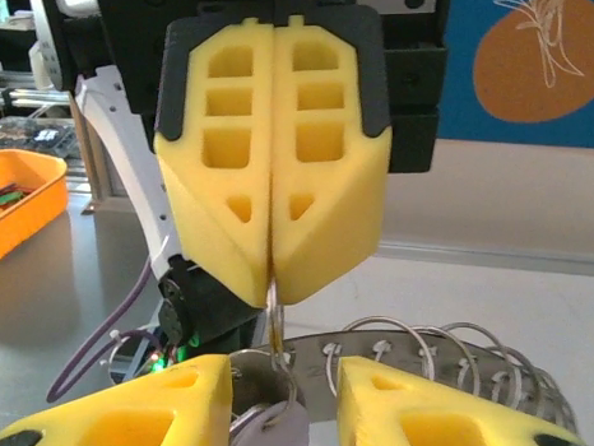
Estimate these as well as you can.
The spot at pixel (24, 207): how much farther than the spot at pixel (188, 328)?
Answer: Roughly 23 centimeters.
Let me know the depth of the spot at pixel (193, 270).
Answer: Looks like 42 centimeters.
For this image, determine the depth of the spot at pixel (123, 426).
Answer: Looks like 7 centimeters.
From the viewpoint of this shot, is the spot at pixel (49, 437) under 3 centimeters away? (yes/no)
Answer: no
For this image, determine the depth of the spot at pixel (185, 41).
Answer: Its depth is about 12 centimeters.
